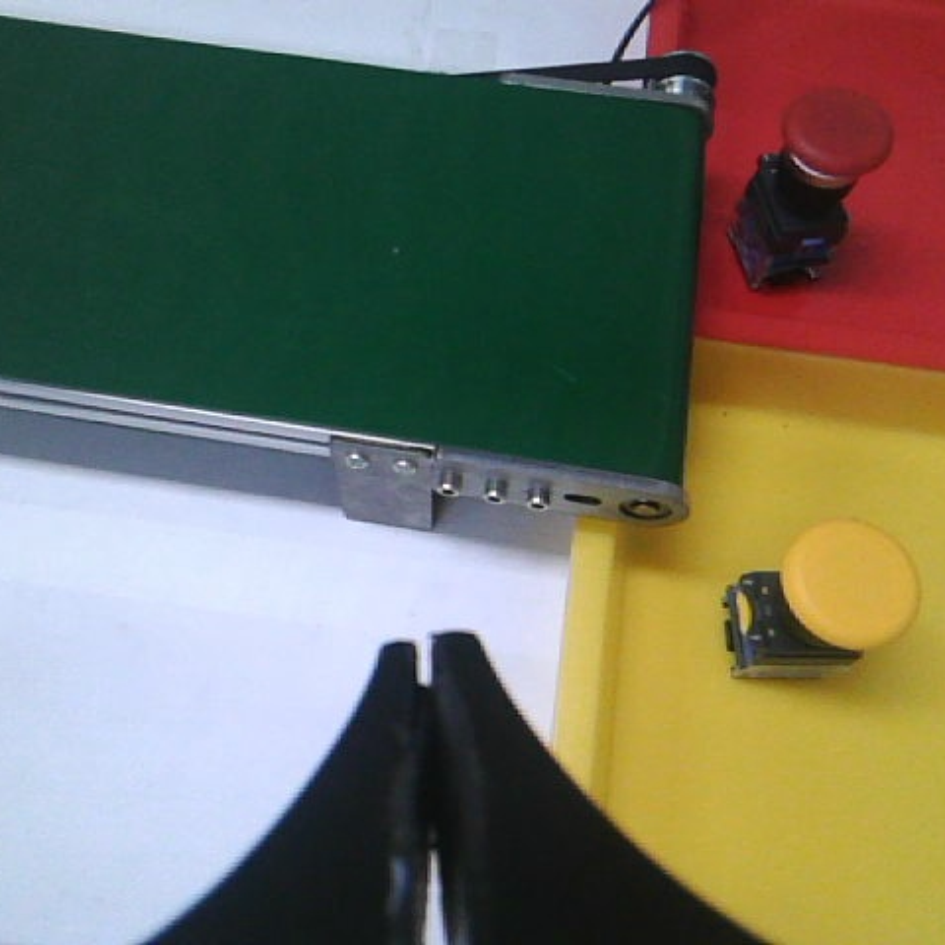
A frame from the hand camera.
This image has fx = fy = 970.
<question>If the hand sits mid-frame, which side of it, right or left, has less room to spare because of the yellow plastic tray at [821, 829]?</question>
<answer>right</answer>
<question>Suppose a half-photo thumbnail must include the part of the yellow plastic tray at [821, 829]. Which half, left or right, should it show?</question>
<answer>right</answer>
